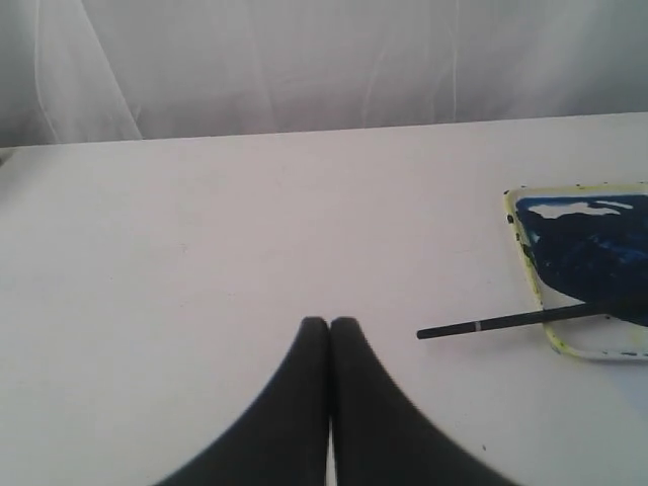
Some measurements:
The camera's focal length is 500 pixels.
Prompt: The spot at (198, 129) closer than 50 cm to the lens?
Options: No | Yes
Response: No

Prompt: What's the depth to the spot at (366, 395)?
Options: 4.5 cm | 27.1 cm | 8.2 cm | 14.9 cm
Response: 8.2 cm

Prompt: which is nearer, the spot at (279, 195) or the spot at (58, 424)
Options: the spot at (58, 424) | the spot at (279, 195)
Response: the spot at (58, 424)

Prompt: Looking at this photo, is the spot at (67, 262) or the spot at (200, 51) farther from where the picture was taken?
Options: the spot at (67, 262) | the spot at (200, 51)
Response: the spot at (200, 51)

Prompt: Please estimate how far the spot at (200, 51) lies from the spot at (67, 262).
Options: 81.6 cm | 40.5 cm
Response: 40.5 cm

